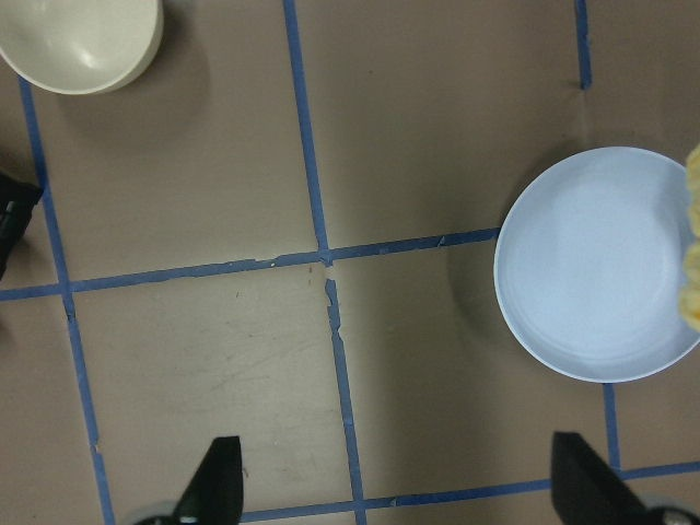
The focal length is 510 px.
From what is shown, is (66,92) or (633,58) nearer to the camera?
(66,92)

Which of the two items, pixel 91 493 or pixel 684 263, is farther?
pixel 91 493

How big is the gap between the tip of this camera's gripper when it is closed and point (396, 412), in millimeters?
322

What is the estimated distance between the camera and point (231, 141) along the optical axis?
0.448m

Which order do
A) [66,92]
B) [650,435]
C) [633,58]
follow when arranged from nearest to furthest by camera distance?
[66,92]
[633,58]
[650,435]

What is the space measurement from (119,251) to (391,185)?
0.252m

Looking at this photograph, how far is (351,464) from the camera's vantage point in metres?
0.477

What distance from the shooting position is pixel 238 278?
46.1 cm

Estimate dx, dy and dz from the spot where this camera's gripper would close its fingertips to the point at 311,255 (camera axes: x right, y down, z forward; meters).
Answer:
(-0.050, -0.066, 0.297)

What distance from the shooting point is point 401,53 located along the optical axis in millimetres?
437

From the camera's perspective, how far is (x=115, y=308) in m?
0.466

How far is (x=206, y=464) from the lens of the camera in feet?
0.422

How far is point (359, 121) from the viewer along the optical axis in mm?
444

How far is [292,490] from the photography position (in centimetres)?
48.1

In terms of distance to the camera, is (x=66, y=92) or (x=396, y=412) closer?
(x=66, y=92)

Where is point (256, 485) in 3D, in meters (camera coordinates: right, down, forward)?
(-0.091, 0.209, 0.481)

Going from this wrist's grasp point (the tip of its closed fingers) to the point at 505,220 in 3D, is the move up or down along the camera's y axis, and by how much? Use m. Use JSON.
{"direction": "up", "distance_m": 0.095}

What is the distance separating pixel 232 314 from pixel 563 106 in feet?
1.137

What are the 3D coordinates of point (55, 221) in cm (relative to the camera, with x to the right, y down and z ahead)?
(-26.9, -3.9, 45.8)

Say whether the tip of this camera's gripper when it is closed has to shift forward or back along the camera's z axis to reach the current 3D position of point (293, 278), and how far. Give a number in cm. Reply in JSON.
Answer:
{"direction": "forward", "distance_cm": 29.9}

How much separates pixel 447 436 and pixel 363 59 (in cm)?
34.9

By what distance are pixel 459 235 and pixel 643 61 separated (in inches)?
8.47

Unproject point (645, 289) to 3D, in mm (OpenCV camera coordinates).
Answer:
(262, 22, 453)

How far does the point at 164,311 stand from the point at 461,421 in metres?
0.292

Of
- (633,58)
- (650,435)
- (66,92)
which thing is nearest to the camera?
(66,92)

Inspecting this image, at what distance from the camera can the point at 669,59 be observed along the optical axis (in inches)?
17.08

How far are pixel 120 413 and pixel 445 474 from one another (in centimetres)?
31.0
